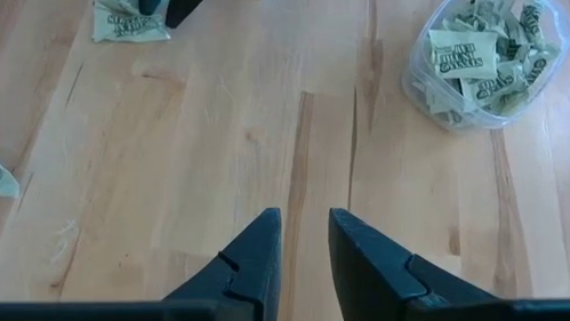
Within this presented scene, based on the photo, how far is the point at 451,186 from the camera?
289 millimetres

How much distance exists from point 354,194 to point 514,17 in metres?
0.194

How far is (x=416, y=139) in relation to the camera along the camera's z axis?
0.298 metres

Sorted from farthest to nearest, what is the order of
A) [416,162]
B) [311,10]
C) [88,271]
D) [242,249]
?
[311,10], [416,162], [88,271], [242,249]

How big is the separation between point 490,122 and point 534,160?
2.84 inches

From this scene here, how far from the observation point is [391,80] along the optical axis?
0.312 meters

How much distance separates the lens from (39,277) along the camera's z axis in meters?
0.221

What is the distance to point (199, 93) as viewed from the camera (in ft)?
0.917

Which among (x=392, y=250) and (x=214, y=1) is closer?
(x=392, y=250)

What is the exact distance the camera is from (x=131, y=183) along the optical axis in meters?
0.249

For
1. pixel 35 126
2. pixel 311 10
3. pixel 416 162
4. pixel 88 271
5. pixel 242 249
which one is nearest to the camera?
pixel 242 249

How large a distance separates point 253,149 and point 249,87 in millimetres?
51

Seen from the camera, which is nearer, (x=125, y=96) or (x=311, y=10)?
(x=125, y=96)

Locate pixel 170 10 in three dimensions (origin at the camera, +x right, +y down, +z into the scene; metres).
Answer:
(-0.085, -0.111, 0.275)

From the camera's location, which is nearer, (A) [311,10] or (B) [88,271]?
(B) [88,271]

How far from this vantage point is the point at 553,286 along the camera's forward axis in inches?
10.82

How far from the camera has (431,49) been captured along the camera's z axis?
26.2 centimetres

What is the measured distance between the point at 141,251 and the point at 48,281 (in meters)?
0.056

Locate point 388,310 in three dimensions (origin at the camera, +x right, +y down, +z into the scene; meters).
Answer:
(0.019, 0.027, 0.067)

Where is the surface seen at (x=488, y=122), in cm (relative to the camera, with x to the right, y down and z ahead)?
(14.8, -2.7, 27.4)

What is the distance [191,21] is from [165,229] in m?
0.167

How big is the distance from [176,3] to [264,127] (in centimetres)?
11.0

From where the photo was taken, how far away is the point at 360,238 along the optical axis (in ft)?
0.281
